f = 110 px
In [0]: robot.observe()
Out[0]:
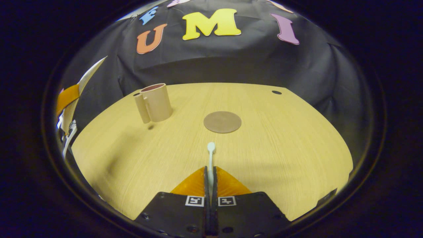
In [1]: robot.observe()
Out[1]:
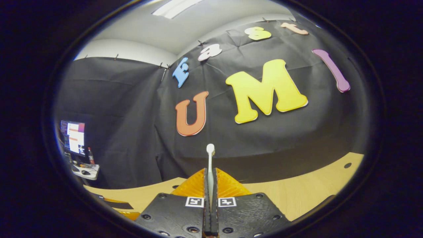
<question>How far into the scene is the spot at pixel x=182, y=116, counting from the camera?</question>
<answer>0.740 meters.</answer>
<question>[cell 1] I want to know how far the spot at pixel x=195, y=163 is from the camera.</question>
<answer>0.578 meters.</answer>
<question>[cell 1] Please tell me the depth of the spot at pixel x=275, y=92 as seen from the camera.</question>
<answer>0.395 meters.</answer>
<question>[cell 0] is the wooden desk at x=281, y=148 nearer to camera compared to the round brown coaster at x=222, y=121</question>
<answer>Yes.</answer>
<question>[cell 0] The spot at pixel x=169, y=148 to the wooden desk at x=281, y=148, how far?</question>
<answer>0.216 meters.</answer>
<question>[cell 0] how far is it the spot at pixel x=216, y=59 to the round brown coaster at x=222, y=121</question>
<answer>0.462 meters.</answer>
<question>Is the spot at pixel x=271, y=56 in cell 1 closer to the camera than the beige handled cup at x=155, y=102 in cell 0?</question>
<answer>No.</answer>
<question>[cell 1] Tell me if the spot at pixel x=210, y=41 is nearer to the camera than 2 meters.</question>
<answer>Yes.</answer>
